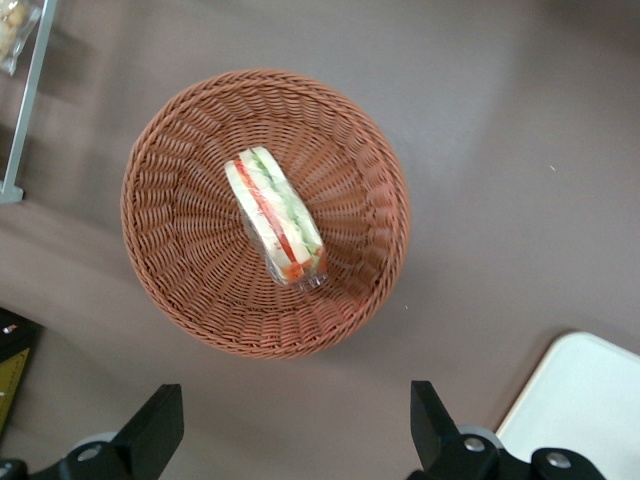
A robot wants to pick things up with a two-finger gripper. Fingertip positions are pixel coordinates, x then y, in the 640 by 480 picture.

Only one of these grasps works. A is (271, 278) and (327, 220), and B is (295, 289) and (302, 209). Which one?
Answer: A

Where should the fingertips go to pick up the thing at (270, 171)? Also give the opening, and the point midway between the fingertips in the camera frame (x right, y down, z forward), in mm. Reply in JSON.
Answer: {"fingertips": [[259, 262], [328, 212]], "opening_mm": 78, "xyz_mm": [-26, -7, 348]}

